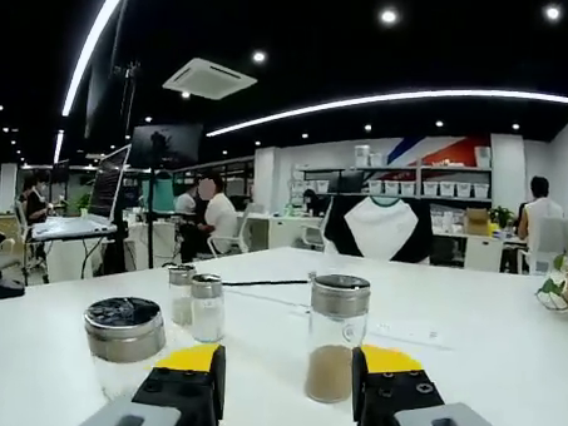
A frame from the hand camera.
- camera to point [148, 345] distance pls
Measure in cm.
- 12.1 centimetres
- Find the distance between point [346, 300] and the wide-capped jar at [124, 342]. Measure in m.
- 0.167 metres
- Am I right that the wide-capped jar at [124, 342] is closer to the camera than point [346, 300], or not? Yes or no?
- yes
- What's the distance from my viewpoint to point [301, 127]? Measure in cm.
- 552.3 centimetres
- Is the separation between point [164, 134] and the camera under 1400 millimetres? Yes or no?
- no
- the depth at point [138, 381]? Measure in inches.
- 4.4 inches
